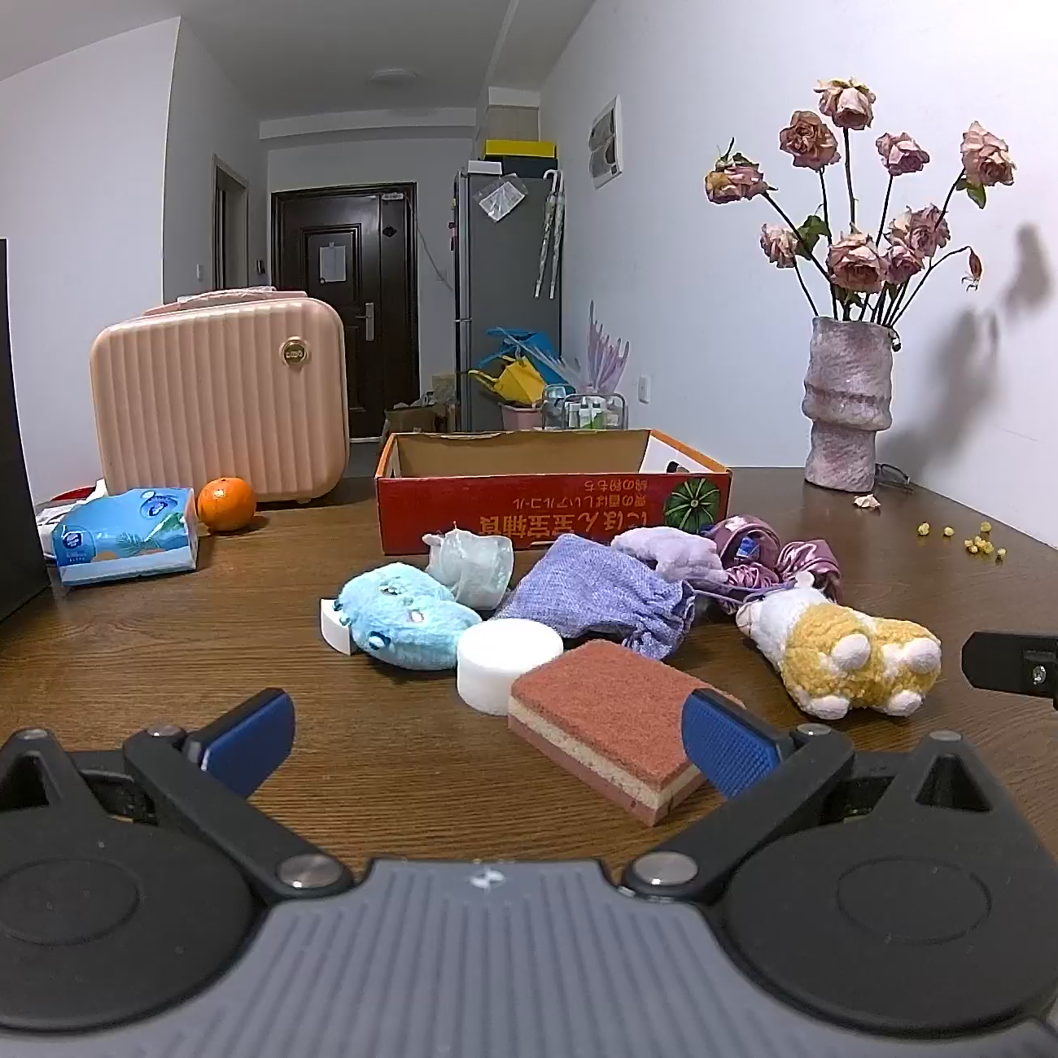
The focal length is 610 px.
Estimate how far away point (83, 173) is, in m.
2.02
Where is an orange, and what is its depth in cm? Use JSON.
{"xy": [229, 504], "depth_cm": 58.1}
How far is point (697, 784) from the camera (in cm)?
25.3
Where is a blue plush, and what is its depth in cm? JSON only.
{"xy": [400, 615], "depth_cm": 34.4}
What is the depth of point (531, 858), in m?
0.22
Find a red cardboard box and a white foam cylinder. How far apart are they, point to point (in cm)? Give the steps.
Red cardboard box: at (531, 487), depth ≈ 51.9 cm
White foam cylinder: at (495, 652), depth ≈ 32.2 cm
Difference in the image plane ≈ 11.1 cm
Depth difference = 51.9 - 32.2 = 19.7 cm
Straight-line distance = sqrt(difference in the image plane^2 + depth difference^2) = sqrt(11.1^2 + 19.7^2) = 22.6 cm
